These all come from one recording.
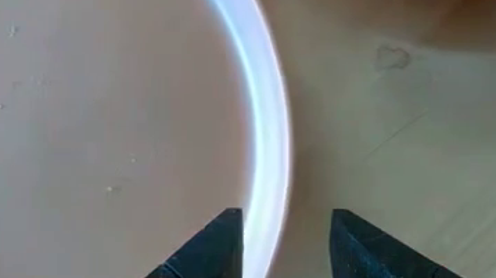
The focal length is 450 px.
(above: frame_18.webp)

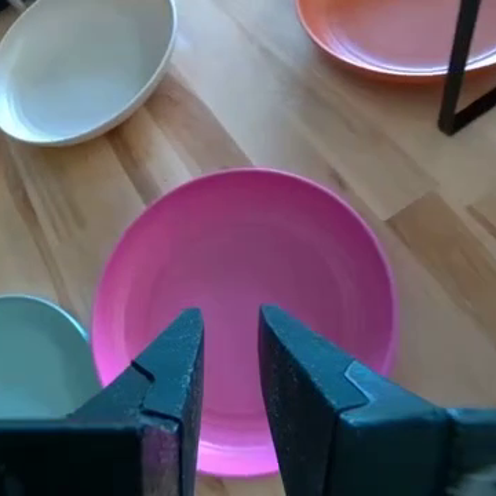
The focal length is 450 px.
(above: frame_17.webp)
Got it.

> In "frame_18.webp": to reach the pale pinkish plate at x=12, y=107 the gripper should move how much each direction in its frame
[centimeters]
8.3 cm left, 2.1 cm up, 3.7 cm forward
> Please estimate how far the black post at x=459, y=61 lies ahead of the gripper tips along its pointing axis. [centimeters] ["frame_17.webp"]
17.4 cm
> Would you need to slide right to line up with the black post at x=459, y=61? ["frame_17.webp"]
Yes
